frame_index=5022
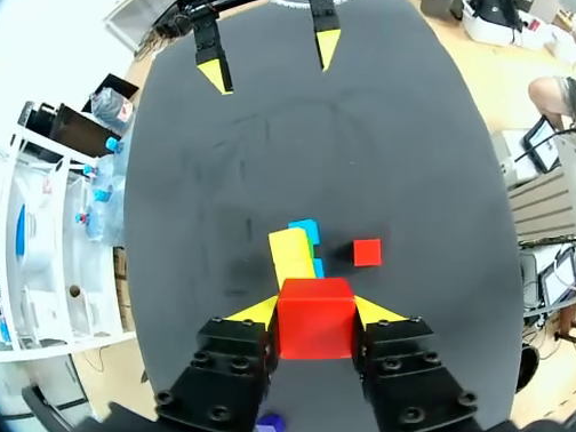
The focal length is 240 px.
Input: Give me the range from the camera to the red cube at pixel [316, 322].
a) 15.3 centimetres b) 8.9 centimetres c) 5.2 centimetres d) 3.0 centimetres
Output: b
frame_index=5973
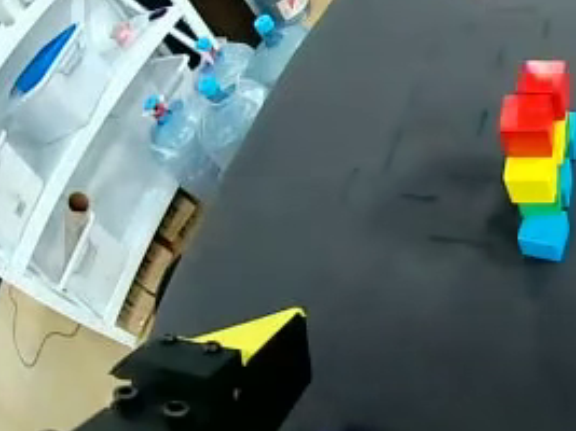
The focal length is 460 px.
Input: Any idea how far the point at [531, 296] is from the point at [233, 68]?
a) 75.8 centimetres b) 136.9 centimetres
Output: b
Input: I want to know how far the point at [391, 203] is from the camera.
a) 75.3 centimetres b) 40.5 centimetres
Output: b
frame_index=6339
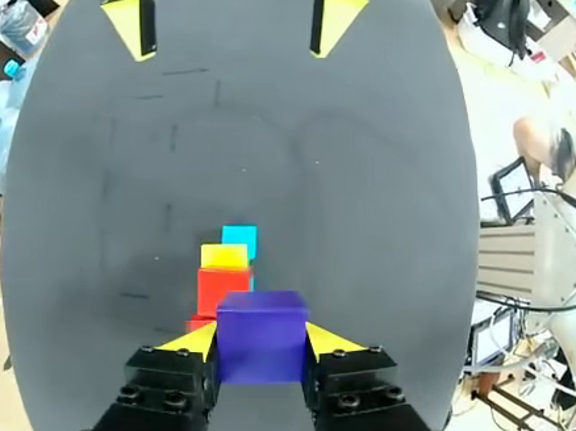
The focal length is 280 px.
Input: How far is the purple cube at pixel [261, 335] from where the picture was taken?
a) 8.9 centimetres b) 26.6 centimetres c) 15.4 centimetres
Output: a
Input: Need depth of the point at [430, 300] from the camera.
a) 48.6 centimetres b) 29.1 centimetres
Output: b
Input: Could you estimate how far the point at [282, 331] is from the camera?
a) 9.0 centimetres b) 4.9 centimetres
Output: a
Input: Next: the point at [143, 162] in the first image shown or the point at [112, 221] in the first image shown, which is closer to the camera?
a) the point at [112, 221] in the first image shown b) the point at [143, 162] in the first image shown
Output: b
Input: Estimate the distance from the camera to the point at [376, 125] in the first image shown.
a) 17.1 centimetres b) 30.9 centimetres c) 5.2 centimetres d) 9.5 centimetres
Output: b
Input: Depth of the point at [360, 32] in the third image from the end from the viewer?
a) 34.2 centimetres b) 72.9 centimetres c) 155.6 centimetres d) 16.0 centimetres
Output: a
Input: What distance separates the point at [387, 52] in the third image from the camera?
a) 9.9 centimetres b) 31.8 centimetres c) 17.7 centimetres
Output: b
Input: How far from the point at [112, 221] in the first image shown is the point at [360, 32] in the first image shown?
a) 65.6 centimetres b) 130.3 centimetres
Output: b
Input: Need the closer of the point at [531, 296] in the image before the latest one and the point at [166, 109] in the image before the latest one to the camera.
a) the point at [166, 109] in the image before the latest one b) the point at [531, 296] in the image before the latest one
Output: b
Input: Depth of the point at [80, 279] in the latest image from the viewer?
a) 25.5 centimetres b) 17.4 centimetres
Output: a
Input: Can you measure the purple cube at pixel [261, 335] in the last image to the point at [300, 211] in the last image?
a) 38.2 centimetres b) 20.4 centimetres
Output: b
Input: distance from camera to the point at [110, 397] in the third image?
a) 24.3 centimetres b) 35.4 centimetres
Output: a
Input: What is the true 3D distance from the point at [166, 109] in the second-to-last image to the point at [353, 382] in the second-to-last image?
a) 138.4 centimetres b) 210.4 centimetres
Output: a
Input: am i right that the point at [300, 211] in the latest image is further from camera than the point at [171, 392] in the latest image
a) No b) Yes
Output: b
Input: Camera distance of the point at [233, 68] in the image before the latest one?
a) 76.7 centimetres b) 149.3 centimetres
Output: b
